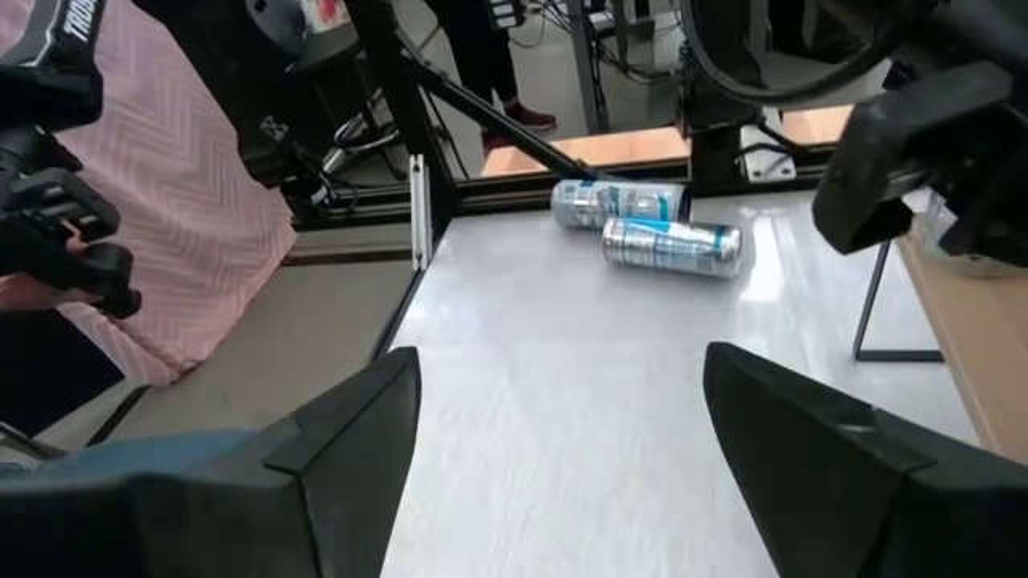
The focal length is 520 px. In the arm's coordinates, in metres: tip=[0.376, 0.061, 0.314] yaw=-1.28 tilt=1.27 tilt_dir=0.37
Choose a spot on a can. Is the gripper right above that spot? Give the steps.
Can: at (694, 248)
Spot straight below the gripper: below the picture
Gap right in the picture ~ 0.117 m
Gap up in the picture ~ 0.355 m
Picture right, in the arm's axes = (cos(yaw), sin(yaw)) = (cos(-1.28), sin(-1.28)) = (0.287, -0.958)
Picture up, in the arm's axes = (-sin(yaw), cos(yaw)) = (0.958, 0.287)
Move = gap right * picture right + gap up * picture up = 0.117 * (0.287, -0.958) + 0.355 * (0.958, 0.287) = (0.374, -0.010) m
New position = tip + move = (0.376, 0.061) + (0.374, -0.010) = (0.750, 0.051) m
Length of the move = sqrt(0.374**2 + (-0.010)**2) = 0.374 m
Lined up (within 0.02 m)? 0.374 >= 0.02, so no
